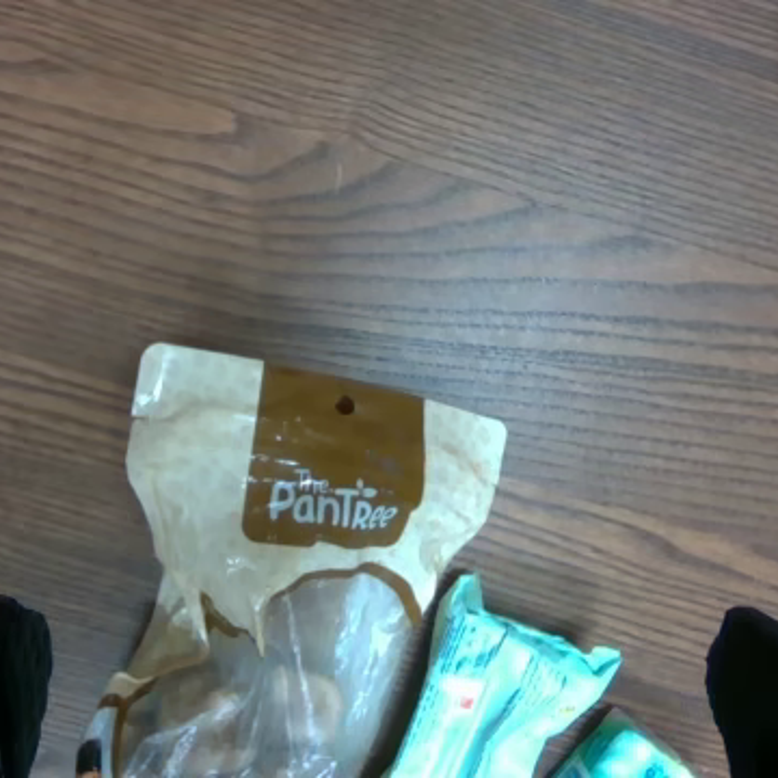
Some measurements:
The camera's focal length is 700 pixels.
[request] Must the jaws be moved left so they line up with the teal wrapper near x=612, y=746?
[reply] No.
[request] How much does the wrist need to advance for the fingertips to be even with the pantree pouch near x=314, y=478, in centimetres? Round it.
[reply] 14
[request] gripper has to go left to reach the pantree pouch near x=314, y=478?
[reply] Yes.
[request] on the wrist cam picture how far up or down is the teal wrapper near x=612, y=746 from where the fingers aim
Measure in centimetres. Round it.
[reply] down by 19
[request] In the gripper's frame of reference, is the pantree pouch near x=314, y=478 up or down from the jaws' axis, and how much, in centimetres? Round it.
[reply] down by 7
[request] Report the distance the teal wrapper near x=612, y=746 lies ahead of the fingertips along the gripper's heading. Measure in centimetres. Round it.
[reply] 13
